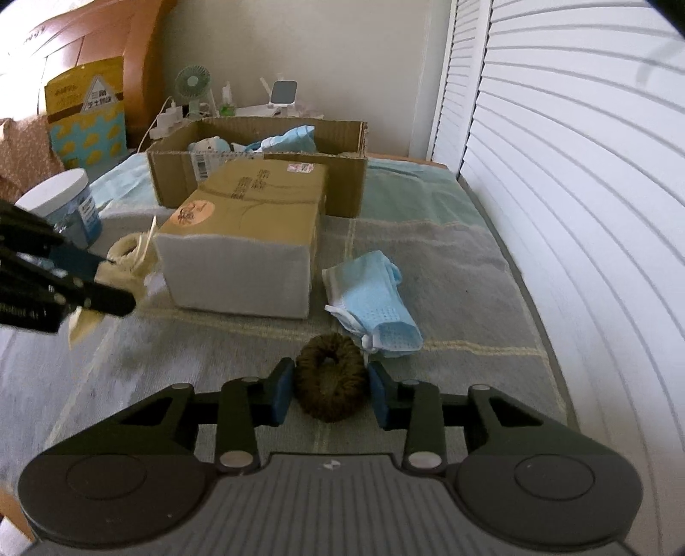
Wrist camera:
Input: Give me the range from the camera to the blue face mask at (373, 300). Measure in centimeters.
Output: 17.1 centimeters or so.
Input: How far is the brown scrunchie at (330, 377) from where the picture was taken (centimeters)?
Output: The camera is 14.6 centimeters from the brown scrunchie at (330, 377).
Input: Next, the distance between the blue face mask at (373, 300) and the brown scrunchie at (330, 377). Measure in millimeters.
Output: My estimate is 49 millimeters.
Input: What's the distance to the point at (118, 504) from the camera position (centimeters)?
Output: Depth: 3.7 centimeters.
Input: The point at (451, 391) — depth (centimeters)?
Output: 16.4 centimeters.
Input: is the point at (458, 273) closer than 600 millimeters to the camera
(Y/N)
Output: Y
